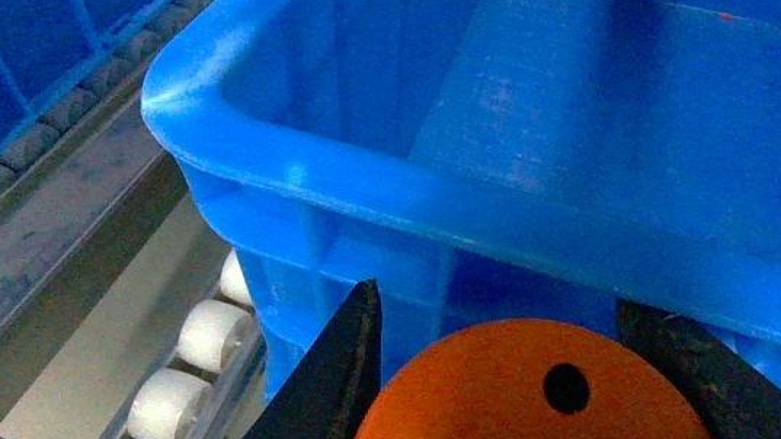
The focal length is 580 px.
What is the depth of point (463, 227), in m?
0.102
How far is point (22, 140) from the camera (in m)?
0.336
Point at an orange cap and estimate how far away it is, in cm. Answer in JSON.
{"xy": [538, 429], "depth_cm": 6.8}
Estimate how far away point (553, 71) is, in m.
0.399
